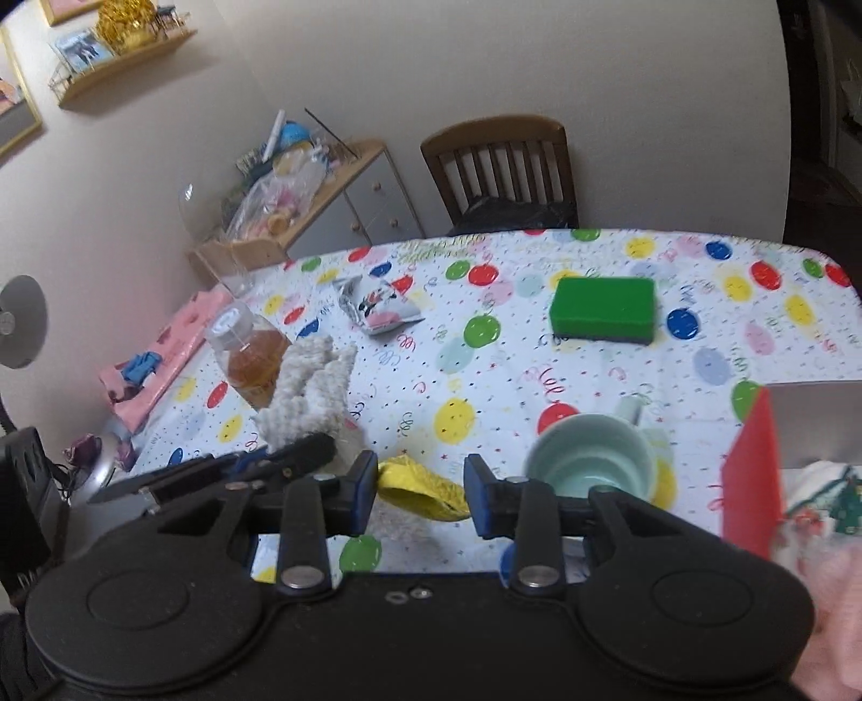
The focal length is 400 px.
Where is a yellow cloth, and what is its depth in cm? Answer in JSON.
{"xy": [423, 486], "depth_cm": 14.4}
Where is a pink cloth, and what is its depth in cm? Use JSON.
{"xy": [183, 338], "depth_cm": 70.9}
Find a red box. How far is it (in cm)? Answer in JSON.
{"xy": [752, 475], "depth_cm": 16.9}
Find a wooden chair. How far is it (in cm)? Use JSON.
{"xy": [501, 167], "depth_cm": 104.6}
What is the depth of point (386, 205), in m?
1.12
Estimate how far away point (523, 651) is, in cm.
4.5
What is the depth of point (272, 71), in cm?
95.4
